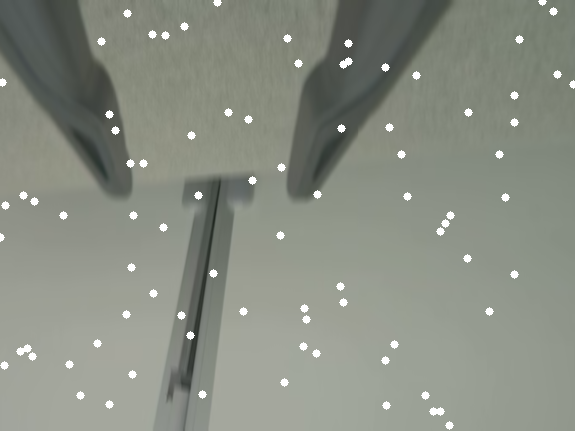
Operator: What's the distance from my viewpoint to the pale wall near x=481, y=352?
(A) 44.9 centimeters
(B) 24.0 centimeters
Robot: A
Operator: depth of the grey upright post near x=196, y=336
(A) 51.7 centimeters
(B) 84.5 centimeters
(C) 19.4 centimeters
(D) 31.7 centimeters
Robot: A
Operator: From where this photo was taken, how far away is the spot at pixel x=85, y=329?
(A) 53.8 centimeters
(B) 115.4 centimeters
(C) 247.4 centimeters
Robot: A
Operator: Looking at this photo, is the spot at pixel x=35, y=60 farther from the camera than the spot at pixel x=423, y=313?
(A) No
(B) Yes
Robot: A
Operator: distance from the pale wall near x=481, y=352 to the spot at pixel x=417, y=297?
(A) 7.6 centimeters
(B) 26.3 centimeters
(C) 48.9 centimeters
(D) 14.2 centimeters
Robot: A
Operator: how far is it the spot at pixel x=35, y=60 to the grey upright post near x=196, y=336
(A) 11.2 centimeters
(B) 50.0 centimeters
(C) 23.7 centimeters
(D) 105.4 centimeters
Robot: B
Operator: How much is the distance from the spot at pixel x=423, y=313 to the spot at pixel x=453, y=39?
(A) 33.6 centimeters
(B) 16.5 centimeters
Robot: A
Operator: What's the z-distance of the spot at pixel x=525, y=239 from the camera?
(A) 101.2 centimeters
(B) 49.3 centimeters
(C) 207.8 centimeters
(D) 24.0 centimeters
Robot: B
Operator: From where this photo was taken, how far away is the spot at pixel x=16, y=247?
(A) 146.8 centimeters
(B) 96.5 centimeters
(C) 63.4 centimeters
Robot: C
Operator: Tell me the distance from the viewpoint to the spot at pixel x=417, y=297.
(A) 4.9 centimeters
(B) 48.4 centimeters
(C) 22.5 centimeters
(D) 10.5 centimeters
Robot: B
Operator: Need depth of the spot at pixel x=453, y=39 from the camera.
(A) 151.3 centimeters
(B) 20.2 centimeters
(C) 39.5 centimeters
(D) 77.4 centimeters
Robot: B
